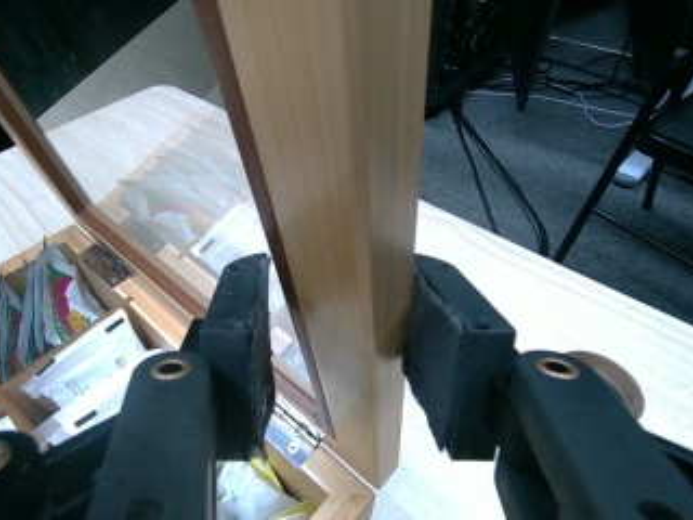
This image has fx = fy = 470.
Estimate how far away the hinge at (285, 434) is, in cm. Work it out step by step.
True size ≈ 1.6 cm
Endpoints: (275, 447), (302, 417)
Size in pixels = √((302 - 275)² + (447 - 417)²) = 40 px
Distance from the camera = focal length · true size / size in pixels = 470 · 1.6 / 40 = 18.8 cm
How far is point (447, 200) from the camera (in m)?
1.382
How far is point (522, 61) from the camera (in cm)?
150.4
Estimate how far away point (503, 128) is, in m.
1.644
